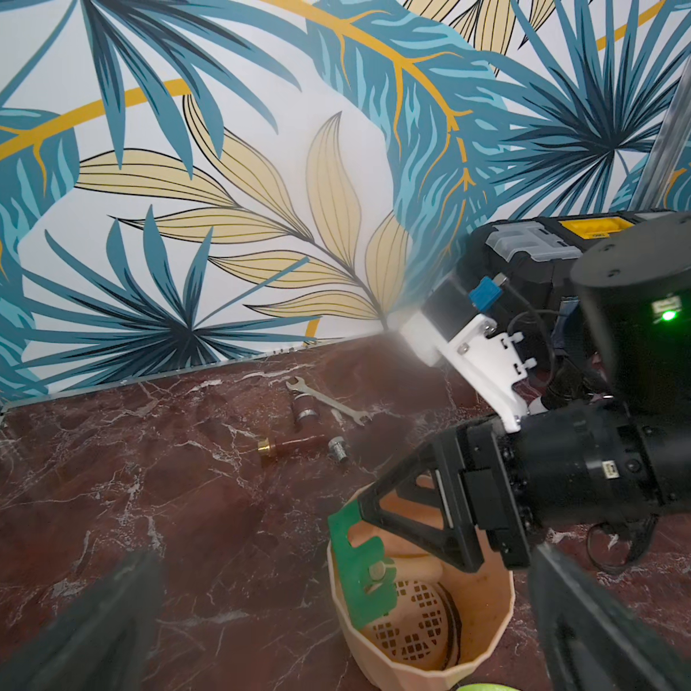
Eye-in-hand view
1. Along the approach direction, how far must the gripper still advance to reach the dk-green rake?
About 127 millimetres.
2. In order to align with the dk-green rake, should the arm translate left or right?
Right.
